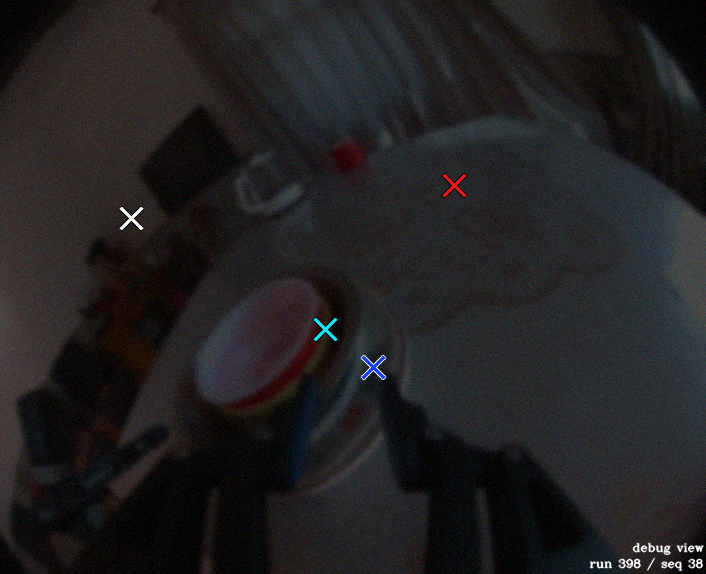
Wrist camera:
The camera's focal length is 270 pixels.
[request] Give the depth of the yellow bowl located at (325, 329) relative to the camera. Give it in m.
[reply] Maybe 0.172 m.
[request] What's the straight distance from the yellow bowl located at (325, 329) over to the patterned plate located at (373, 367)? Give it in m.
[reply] Straight line: 0.039 m.
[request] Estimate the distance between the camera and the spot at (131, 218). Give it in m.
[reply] Close to 2.153 m.
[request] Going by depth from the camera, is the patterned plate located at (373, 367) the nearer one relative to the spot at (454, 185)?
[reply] Yes
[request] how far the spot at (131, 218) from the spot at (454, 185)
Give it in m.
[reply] They're about 3.196 m apart.
